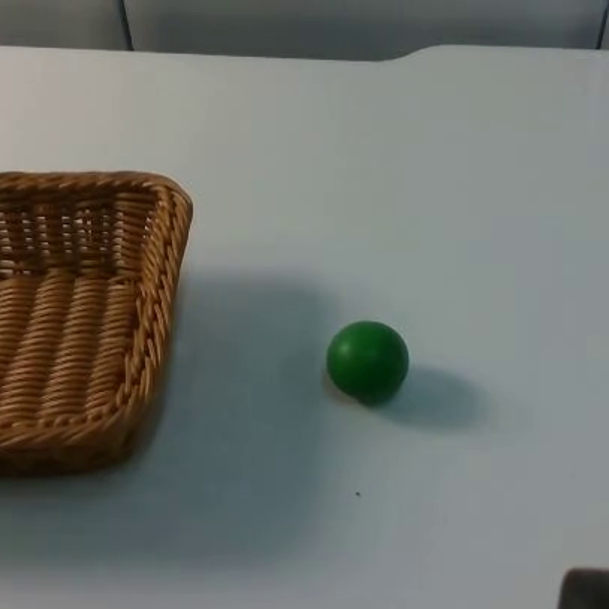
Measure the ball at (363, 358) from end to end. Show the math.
True size: about 4.4 cm
Edge pixels: (331, 340), (403, 380)
Size in the image = sqrt((403 - 331)^2 + (380 - 340)^2) = 82 px
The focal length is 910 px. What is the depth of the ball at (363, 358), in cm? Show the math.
Depth = focal length * true size / size in the image = 910 * 4.4 / 82 = 48.8 cm
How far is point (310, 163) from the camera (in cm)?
65.3
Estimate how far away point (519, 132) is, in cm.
66.4
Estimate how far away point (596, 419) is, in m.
0.49
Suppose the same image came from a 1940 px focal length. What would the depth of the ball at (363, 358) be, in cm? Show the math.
Depth = focal length * true size / size in the image = 1940 * 4.4 / 82 = 104.1 cm
